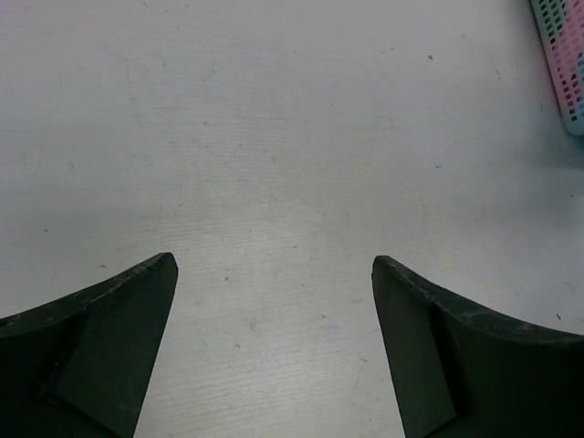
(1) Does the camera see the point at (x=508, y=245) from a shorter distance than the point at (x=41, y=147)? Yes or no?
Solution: No
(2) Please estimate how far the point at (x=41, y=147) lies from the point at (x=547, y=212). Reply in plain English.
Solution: The direct distance between the point at (x=41, y=147) and the point at (x=547, y=212) works out to 551 mm.
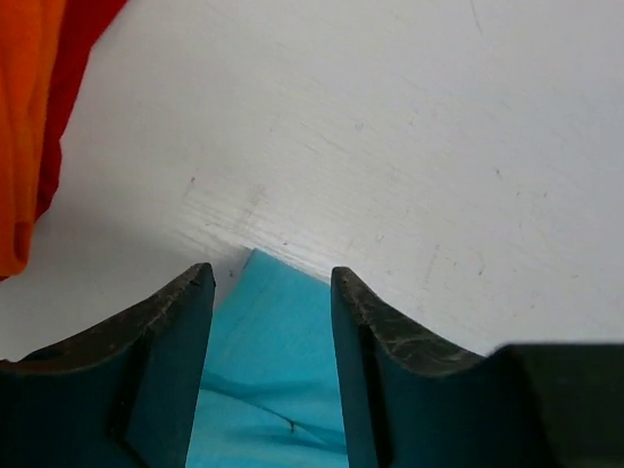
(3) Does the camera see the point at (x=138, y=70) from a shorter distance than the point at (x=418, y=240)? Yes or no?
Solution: Yes
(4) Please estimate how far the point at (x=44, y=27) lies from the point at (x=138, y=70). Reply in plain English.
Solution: The direct distance between the point at (x=44, y=27) and the point at (x=138, y=70) works out to 50 mm.
